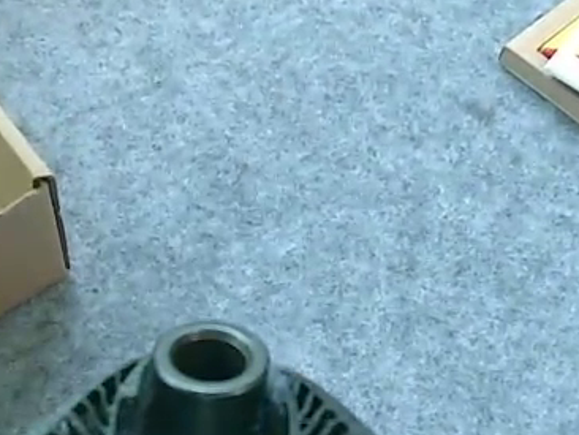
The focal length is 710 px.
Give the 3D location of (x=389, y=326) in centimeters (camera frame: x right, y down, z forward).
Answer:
(3.2, 3.5, 22.7)

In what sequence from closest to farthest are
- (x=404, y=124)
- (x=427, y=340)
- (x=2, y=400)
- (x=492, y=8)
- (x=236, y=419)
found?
(x=236, y=419)
(x=2, y=400)
(x=427, y=340)
(x=404, y=124)
(x=492, y=8)

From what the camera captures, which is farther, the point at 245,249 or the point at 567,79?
the point at 567,79

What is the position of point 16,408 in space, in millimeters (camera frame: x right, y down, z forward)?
(-75, 53, 192)

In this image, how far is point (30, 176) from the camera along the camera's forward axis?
17.5cm

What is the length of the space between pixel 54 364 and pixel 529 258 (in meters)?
0.160

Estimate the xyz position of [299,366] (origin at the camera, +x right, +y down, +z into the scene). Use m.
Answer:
(0.003, 0.045, 0.213)

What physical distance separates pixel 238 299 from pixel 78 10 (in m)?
0.139

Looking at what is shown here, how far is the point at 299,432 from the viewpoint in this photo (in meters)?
0.105

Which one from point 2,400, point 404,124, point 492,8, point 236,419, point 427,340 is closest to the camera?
point 236,419

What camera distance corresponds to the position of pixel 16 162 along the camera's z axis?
0.588 feet

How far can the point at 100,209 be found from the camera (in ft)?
0.759

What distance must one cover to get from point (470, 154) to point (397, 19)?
7.3 centimetres

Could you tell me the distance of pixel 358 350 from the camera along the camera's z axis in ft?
0.722

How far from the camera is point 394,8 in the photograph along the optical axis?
312 millimetres

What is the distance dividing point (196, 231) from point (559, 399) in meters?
0.125

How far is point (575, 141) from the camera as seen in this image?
0.286 m

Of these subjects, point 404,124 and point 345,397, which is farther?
point 404,124

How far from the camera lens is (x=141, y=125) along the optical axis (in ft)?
0.832

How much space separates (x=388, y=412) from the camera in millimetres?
211

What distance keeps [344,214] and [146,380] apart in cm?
14.4

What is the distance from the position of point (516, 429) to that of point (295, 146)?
4.71 inches
